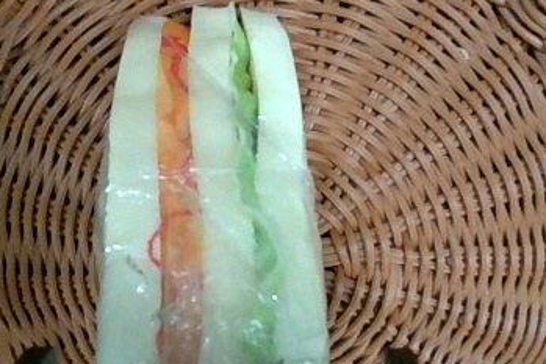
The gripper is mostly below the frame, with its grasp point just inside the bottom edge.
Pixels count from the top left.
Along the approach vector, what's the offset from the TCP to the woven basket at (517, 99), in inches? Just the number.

2

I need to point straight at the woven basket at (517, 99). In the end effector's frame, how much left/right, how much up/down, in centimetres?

right by 9; up by 7

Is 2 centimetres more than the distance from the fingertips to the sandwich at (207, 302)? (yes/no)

No.

